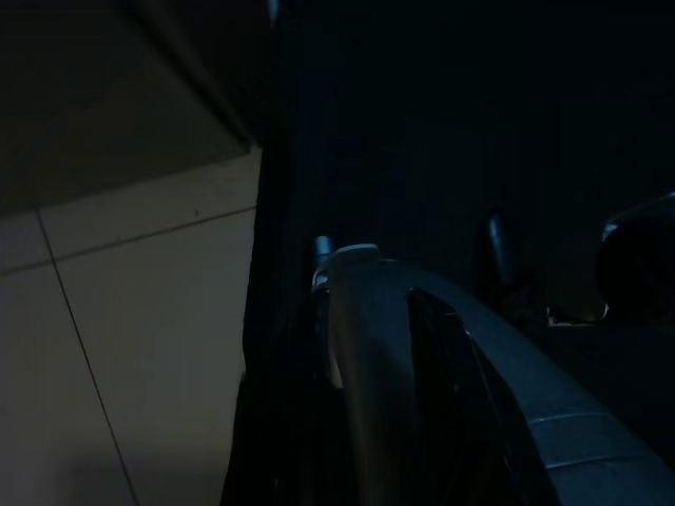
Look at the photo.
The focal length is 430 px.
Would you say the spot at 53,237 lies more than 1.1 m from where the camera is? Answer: no
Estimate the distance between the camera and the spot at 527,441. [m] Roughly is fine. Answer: roughly 0.07 m
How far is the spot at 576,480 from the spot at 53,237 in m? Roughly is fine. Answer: roughly 0.74 m
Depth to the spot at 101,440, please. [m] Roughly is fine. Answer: roughly 0.67 m
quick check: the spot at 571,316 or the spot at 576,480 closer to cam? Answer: the spot at 576,480
